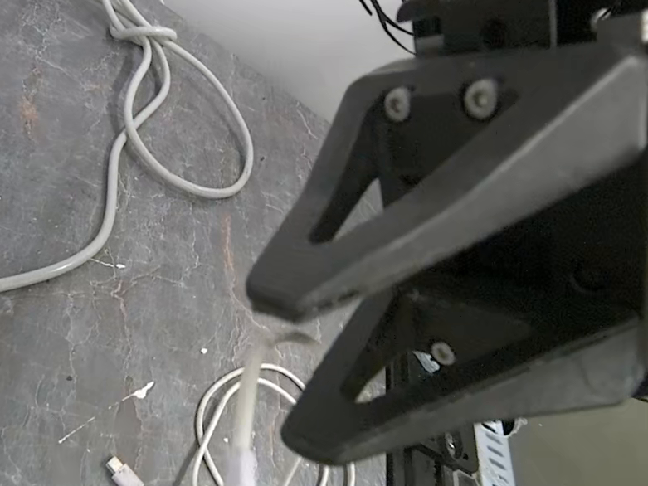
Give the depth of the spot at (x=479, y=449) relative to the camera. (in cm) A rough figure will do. Approx. 48 cm
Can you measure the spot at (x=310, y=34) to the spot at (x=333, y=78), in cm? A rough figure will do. Approx. 6 cm
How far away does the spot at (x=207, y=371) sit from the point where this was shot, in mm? Approx. 355 mm
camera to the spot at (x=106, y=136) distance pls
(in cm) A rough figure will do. Approx. 42 cm
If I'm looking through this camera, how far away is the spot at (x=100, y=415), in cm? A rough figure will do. Approx. 29 cm
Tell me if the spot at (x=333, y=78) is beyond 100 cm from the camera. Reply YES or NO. NO
